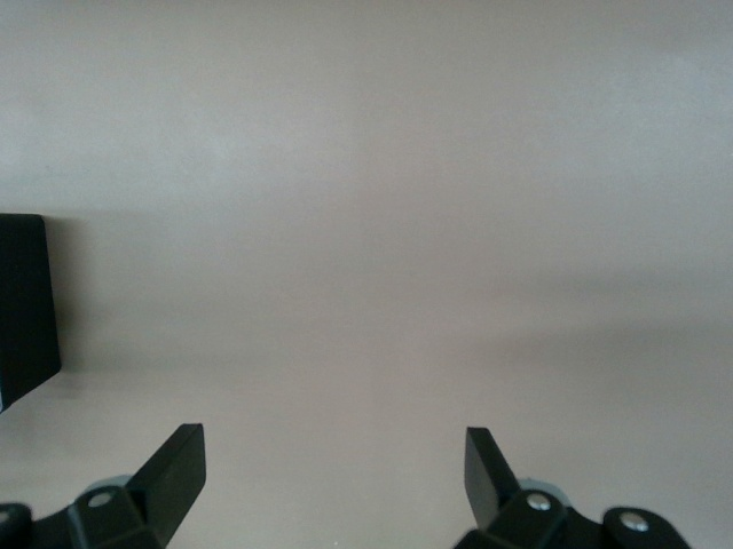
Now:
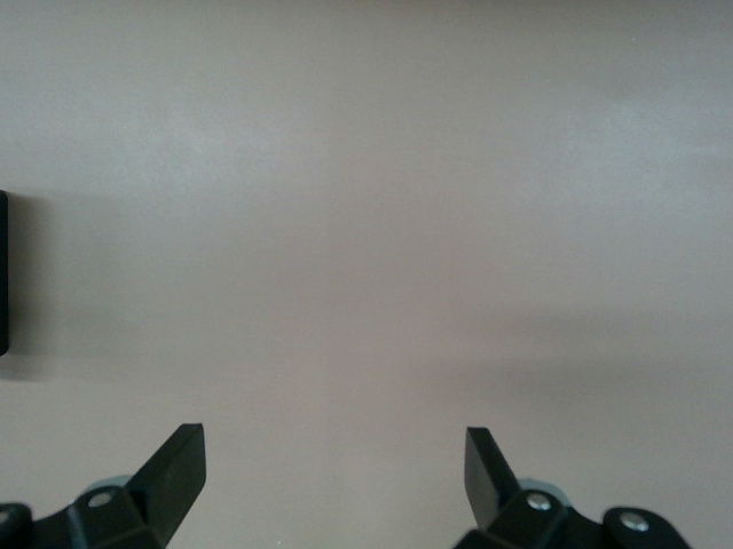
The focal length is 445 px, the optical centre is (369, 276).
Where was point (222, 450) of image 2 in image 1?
[273, 454]
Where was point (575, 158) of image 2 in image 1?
[624, 123]
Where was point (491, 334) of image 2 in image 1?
[542, 321]
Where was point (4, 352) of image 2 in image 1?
[57, 371]
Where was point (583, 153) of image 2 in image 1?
[633, 117]
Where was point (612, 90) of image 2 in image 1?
[663, 42]
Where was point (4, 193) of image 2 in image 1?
[39, 217]
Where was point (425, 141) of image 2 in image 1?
[456, 121]
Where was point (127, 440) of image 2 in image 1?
hidden
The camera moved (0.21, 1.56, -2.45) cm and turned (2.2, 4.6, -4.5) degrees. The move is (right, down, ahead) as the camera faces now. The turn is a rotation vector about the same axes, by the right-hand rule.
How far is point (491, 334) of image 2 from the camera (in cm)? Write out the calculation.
Same point in image 1: (542, 321)
Lens distortion: small
With the camera's turn undone = (542, 321) rotated by (-2.2, -4.6, 4.5) degrees = (498, 349)
Parallax in y = 349 - 334 = 15 px
Pixels from centre = 349 - 276 = 73 px
Depth = (focal length * move down - pixels from centre * move ahead) / parallax = (445 * 1.56 - 73 * (-2.45)) / 15 = (694.2 - (-178.85)) / 15 = 873.05 / 15 = 58.2 cm
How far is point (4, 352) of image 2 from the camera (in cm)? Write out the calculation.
Same point in image 1: (57, 371)
Lens distortion: small
With the camera's turn undone = (57, 371) rotated by (-2.2, -4.6, 4.5) degrees = (-10, 368)
Parallax in y = 368 - 352 = 16 px
Pixels from centre = 368 - 276 = 92 px
Depth = (focal length * move down - pixels from centre * move ahead) / parallax = (445 * 1.56 - 92 * (-2.45)) / 16 = (694.2 - (-225.4)) / 16 = 919.6 / 16 = 57.5 cm
